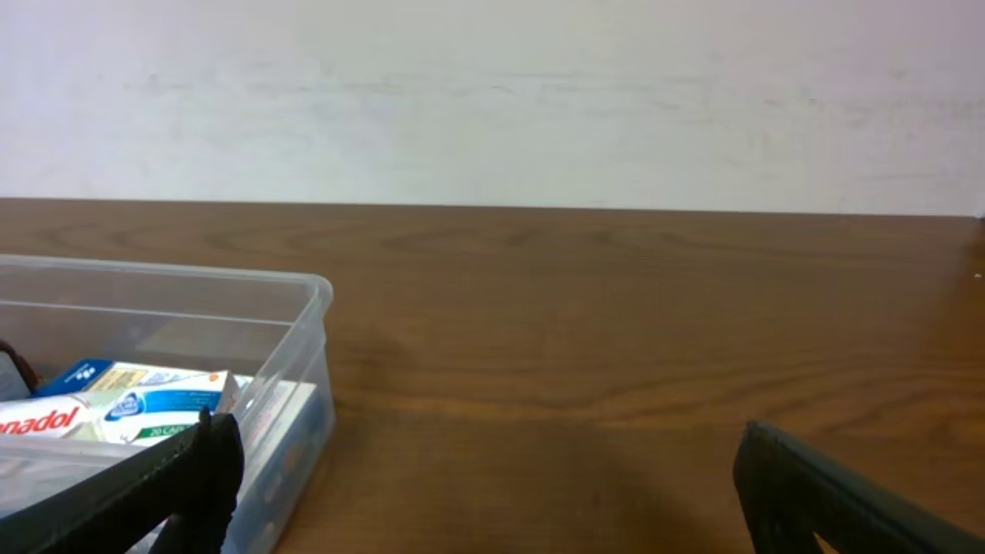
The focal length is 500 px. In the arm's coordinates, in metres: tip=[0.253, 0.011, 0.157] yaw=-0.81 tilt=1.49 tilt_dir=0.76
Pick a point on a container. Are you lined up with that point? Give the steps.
Container: at (193, 317)
Going straight down, the gripper lands: below the image
Gap right in the image ≈ -0.189 m
Gap up in the image ≈ 0.191 m
Image right, in the arm's axes = (cos(yaw), sin(yaw)) = (cos(-0.81), sin(-0.81)) = (0.689, -0.724)
Image up, in the arm's axes = (-sin(yaw), cos(yaw)) = (0.724, 0.689)
Move = gap right * image right + gap up * image up = -0.189 * (0.689, -0.724) + 0.191 * (0.724, 0.689) = (0.008, 0.268) m
New position = tip + move = (0.253, 0.011) + (0.008, 0.268) = (0.261, 0.279) m
Distance to move = sqrt(0.008^2 + 0.268^2) = 0.268 m
Lined up (within 0.02 m)? 0.268 >= 0.02, so no
